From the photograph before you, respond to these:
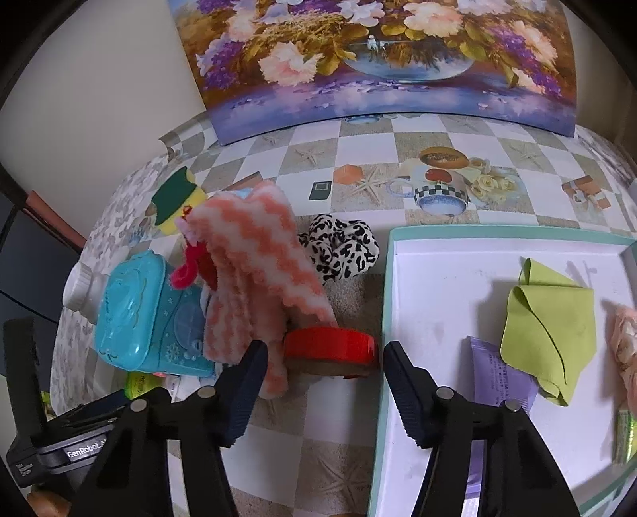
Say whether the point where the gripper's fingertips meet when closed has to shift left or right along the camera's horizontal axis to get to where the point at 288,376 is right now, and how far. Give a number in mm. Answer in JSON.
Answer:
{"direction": "left", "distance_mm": 26}

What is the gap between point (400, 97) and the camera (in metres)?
0.241

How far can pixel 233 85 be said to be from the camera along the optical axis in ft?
0.839

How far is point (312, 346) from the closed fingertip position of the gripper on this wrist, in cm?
1.8

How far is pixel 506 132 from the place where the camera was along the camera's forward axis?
0.668ft

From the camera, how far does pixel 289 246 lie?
0.417ft

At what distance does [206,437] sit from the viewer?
5.5 cm

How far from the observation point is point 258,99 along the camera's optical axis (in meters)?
0.273

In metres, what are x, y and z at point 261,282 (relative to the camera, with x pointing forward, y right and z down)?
(0.122, -0.031, 0.001)

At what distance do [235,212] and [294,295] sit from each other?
52mm

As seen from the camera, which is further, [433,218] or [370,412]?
[433,218]

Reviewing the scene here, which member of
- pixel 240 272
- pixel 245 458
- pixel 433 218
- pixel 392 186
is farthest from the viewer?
pixel 392 186

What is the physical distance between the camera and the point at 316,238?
16.0cm

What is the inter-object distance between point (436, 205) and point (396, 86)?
189 millimetres

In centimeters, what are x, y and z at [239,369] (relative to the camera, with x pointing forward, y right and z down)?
(9.0, -3.4, 3.6)

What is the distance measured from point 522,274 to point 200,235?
0.216m

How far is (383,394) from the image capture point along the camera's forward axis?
4.54 inches

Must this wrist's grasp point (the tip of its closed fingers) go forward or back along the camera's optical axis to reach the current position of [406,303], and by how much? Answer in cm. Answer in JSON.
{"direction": "forward", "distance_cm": 3.1}

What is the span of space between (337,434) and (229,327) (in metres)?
0.099

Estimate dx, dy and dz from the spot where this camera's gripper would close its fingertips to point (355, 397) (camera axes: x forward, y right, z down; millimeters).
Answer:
(17, 20, 41)

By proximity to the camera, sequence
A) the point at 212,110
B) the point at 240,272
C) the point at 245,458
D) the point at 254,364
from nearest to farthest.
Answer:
the point at 254,364 < the point at 240,272 < the point at 245,458 < the point at 212,110

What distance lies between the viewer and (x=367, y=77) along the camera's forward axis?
230mm

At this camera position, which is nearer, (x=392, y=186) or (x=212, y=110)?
(x=392, y=186)

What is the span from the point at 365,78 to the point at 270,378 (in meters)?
0.345

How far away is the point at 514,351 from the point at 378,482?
10.7cm

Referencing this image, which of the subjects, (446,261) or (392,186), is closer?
(446,261)

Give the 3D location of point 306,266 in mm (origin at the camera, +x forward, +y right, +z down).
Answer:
(135, -9, -8)
